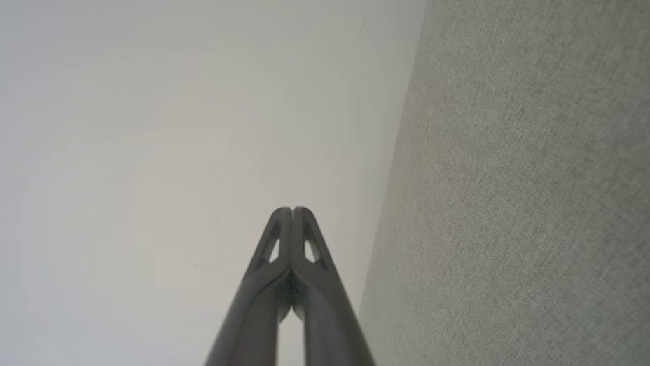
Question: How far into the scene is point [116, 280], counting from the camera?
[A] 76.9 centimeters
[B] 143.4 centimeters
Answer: [A]

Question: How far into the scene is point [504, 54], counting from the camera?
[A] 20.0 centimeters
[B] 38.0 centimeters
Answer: [A]

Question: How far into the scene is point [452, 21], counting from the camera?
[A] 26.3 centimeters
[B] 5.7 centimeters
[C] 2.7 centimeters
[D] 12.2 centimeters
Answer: [A]

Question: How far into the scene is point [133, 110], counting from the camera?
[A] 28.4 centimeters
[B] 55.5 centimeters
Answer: [B]

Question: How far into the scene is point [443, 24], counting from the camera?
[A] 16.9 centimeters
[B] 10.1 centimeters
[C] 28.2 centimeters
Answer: [C]

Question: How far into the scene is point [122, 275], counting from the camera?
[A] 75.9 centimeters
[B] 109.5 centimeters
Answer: [A]

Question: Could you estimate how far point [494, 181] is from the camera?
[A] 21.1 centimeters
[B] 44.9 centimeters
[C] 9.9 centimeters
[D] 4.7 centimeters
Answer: [A]

